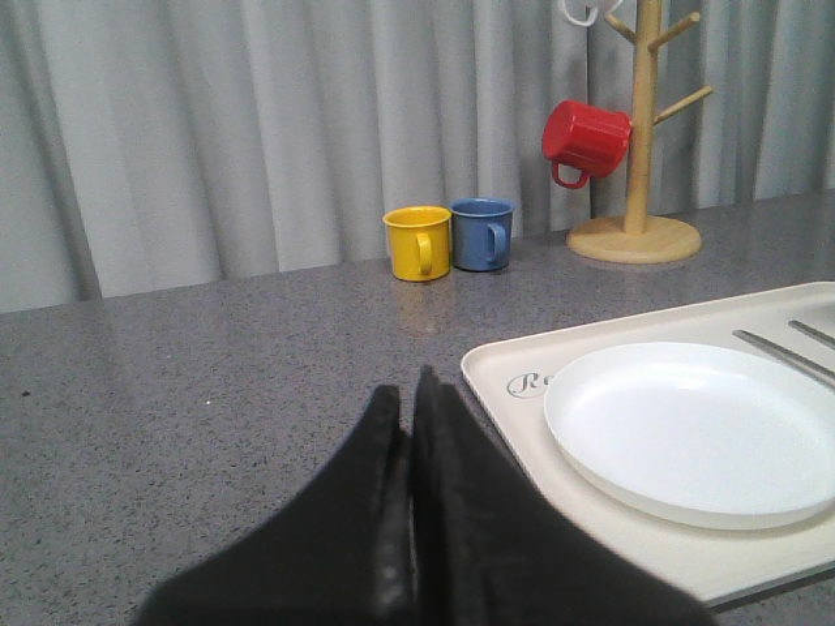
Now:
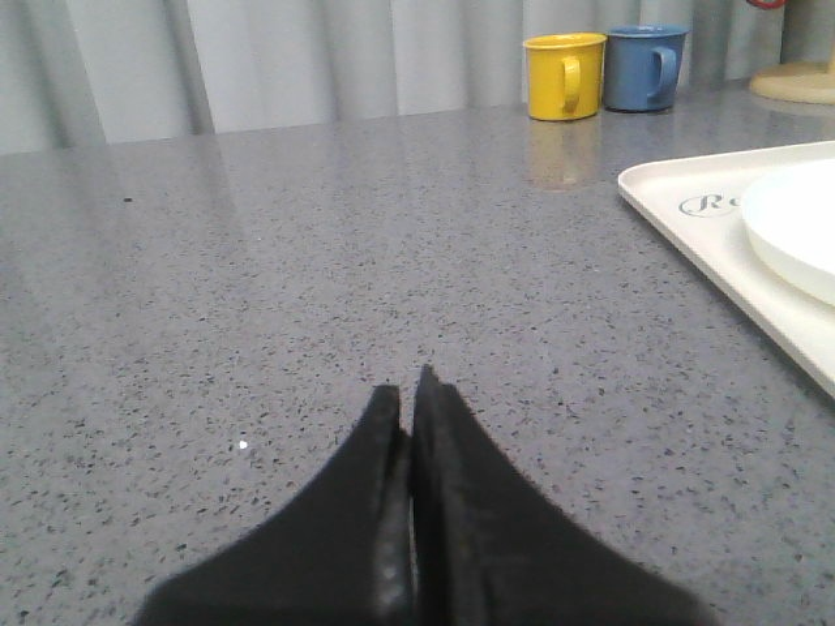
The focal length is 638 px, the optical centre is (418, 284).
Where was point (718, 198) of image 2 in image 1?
[535, 377]
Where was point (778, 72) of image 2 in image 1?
[588, 229]
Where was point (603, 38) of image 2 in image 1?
[448, 215]
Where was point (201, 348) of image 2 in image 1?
[119, 573]
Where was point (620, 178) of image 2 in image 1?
[462, 361]
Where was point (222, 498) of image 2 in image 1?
out of view
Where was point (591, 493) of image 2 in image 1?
out of view
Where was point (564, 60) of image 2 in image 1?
[417, 236]
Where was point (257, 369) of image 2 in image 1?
hidden
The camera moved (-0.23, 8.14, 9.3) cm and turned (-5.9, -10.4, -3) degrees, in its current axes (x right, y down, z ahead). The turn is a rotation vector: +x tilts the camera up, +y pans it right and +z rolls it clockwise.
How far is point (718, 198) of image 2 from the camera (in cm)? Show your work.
In image 1: (535, 377)
Lens distortion: small
Without the rotation = (535, 377) rotated by (5.9, 10.4, 3) degrees = (655, 323)
Shift in y = 323 - 198 = 125 px
Pixels from centre = 323 - 284 = 39 px
Depth = (focal length × move down - pixels from centre × move ahead) / shift = (638 × 8.14 - 39 × 9.3) / 125 = (5193.32 - 362.7) / 125 = 4830.62 / 125 = 38.6 cm
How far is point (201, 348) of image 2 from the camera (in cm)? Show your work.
In image 1: (119, 573)
Lens distortion: small
Without the rotation = (119, 573) rotated by (5.9, 10.4, 3) degrees = (247, 470)
Shift in y = 470 - 348 = 122 px
Pixels from centre = 470 - 284 = 186 px
Depth = (focal length × move down - pixels from centre × move ahead) / shift = (638 × 8.14 - 186 × 9.3) / 122 = (5193.32 - 1729.8) / 122 = 3463.52 / 122 = 28.4 cm
